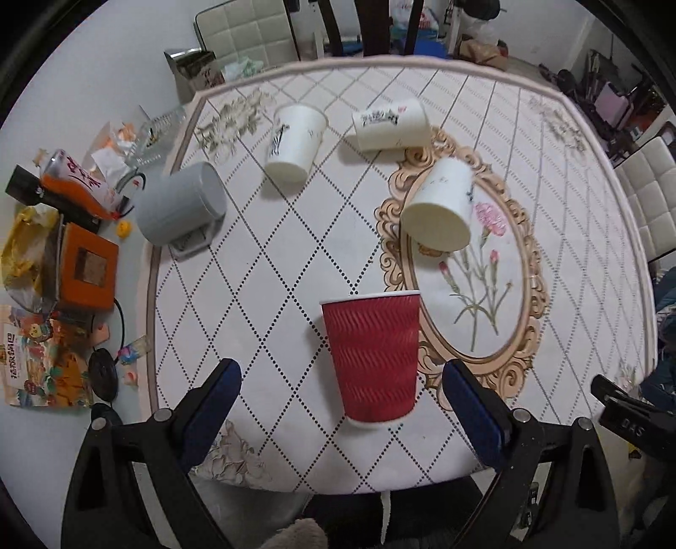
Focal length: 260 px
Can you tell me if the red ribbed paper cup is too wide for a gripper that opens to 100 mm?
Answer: no
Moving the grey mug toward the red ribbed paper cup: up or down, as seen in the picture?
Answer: down
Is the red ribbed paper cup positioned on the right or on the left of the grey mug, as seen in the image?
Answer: right
